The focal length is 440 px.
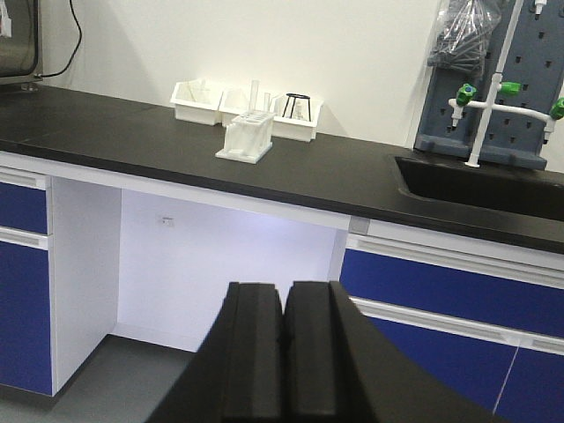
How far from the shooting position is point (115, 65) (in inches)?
63.26

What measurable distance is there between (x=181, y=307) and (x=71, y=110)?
70.1 centimetres

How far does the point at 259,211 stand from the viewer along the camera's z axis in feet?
2.941

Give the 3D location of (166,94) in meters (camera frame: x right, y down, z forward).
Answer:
(-0.422, -0.382, 1.613)

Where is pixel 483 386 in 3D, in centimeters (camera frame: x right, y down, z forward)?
(43.4, 40.6, 94.7)

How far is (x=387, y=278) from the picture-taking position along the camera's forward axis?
90.7 cm

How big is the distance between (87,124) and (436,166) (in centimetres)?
99.8

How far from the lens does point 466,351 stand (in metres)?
0.928

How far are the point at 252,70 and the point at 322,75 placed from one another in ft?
0.805

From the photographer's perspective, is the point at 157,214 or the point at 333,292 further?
the point at 157,214

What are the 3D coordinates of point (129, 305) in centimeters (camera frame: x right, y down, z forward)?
(-50.6, 35.9, 146.7)

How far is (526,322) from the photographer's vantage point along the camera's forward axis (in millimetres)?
893

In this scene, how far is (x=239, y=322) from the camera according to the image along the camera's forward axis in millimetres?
94

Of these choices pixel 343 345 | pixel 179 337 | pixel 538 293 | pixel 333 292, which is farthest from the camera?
pixel 179 337

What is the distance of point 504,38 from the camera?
1260mm

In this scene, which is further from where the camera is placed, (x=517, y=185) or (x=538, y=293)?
(x=517, y=185)

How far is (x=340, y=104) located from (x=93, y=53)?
91.7 cm

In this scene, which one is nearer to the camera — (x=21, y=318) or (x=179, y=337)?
(x=21, y=318)

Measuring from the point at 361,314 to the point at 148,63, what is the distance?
1652 mm

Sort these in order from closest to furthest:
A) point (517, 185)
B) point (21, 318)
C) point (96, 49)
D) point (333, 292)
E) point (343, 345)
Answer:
point (343, 345) < point (333, 292) < point (21, 318) < point (517, 185) < point (96, 49)

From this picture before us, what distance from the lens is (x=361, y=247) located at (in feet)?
2.941

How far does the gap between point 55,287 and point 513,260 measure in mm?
1036

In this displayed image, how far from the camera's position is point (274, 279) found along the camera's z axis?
136.8 cm
